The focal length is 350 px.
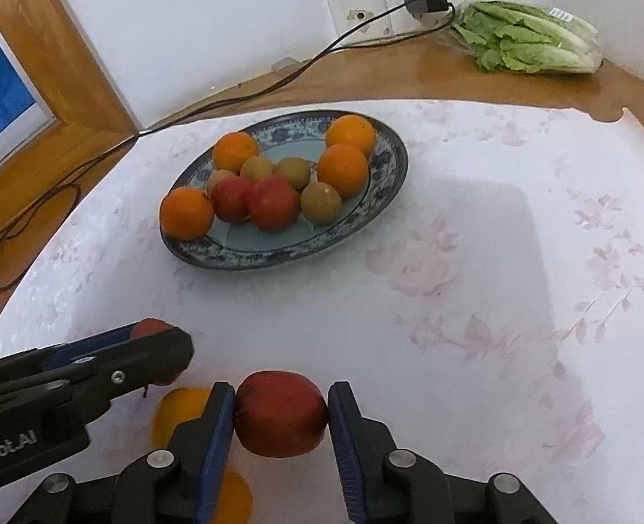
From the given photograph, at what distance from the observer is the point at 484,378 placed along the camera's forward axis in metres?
0.136

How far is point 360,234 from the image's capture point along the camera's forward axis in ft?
0.678

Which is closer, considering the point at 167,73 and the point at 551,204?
the point at 551,204

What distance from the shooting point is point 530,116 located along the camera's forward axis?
10.11 inches

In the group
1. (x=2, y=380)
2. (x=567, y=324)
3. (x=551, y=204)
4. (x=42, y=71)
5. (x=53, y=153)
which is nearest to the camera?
(x=2, y=380)

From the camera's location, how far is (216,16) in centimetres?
39.4

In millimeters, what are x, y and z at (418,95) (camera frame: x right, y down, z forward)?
(101, -172, 326)

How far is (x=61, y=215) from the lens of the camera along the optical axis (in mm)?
360

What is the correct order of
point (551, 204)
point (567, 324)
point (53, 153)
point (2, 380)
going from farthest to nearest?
point (53, 153) > point (551, 204) > point (567, 324) > point (2, 380)

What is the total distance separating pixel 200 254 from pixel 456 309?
150 millimetres

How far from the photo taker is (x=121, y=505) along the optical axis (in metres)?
0.051

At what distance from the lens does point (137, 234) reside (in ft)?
0.865

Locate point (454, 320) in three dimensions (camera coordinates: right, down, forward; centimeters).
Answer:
(6.3, 2.6, 15.8)

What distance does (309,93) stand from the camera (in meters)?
0.380

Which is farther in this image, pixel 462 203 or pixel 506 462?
pixel 462 203

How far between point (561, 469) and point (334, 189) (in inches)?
7.37

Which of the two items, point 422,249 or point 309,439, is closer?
point 309,439

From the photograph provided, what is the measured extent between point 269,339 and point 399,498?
4.62 inches

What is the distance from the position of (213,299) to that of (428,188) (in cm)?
15.1

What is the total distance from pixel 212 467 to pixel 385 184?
184mm

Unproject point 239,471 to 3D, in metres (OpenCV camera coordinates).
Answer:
(-0.035, 0.090, 0.131)

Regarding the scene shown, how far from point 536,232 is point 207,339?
0.196 metres

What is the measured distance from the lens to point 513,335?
145 mm
